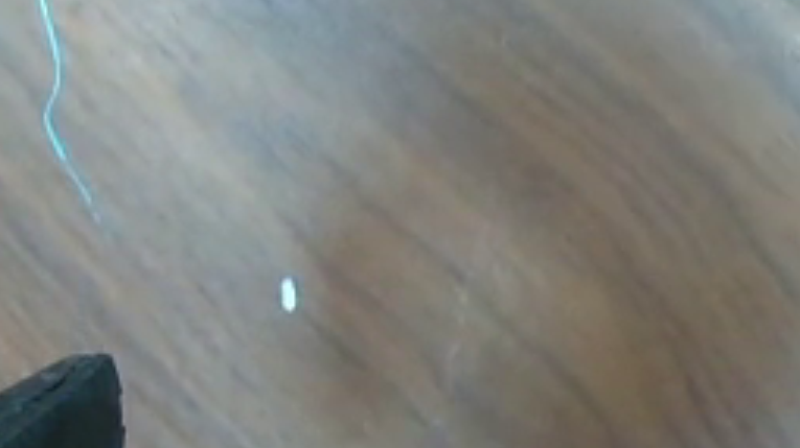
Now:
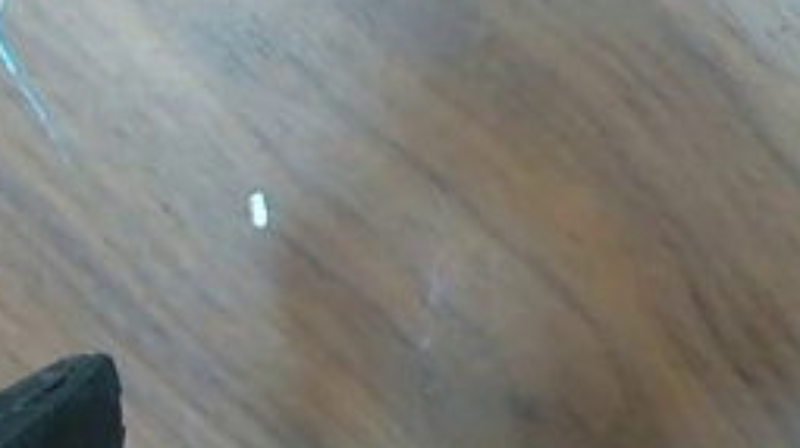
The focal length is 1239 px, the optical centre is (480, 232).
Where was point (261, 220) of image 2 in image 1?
[291, 305]
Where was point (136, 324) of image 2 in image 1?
[170, 396]
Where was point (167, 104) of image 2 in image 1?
[207, 195]
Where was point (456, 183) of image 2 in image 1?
[474, 277]
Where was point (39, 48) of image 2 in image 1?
[88, 137]
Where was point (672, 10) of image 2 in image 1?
[678, 129]
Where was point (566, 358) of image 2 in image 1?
[570, 442]
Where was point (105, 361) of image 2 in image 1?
on the gripper
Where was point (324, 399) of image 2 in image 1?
out of view
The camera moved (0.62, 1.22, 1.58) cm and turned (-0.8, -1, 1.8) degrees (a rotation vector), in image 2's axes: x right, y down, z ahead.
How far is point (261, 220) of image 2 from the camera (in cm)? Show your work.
Match in image 1: (291, 305)
Lens distortion: small
With the camera's turn undone = (291, 305) rotated by (0.8, 1, -1.8) degrees = (315, 293)
Disparity in y = 293 - 220 = 73 px
Pixels from centre = 293 - 232 = 61 px
Depth = (focal length · move down - pixels from centre · move ahead) / disparity = (1239 · 1.22 - 61 · 1.58) / 73 = (1511.58 - 96.38) / 73 = 1415.2 / 73 = 19.4 cm
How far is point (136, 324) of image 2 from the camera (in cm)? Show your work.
Match in image 1: (170, 396)
Lens distortion: small
With the camera's turn undone = (170, 396) rotated by (0.8, 1, -1.8) degrees = (198, 387)
Disparity in y = 387 - 324 = 63 px
Pixels from centre = 387 - 232 = 155 px
Depth = (focal length · move down - pixels from centre · move ahead) / disparity = (1239 · 1.22 - 155 · 1.58) / 63 = (1511.58 - 244.9) / 63 = 1266.68 / 63 = 20.1 cm
